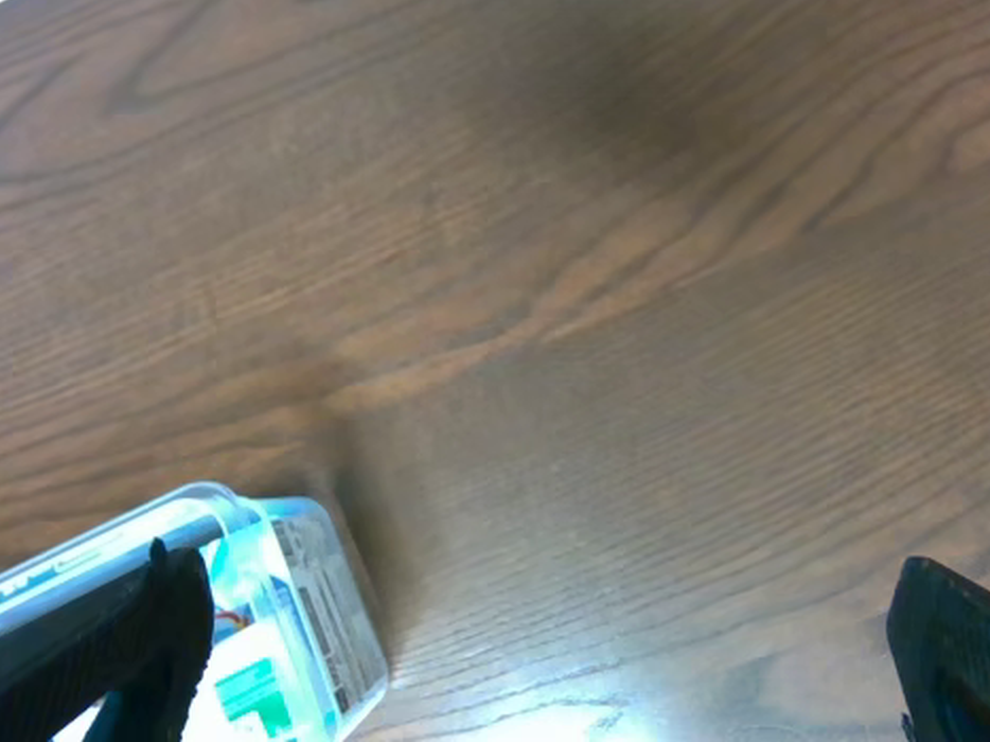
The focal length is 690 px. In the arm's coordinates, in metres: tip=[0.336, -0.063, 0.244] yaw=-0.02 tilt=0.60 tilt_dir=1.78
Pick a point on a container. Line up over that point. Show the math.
Container: at (293, 679)
Where the gripper would land: (632, 507)
Offset right in the image ~ -0.142 m
Offset up in the image ~ -0.071 m
Image right, in the arm's axes = (cos(yaw), sin(yaw)) = (cos(-0.02), sin(-0.02)) = (1.000, -0.020)
Image up, in the arm's axes = (-sin(yaw), cos(yaw)) = (0.020, 1.000)
Move = offset right * image right + offset up * image up = -0.142 * (1.000, -0.020) + (-0.071) * (0.020, 1.000) = (-0.143, -0.068) m
Target = tip + move = (0.336, -0.063) + (-0.143, -0.068) = (0.193, -0.131) m
Distance to move = sqrt((-0.143)**2 + (-0.068)**2) = 0.158 m
Lined up already (within 0.02 m)? 0.158 >= 0.02, so no
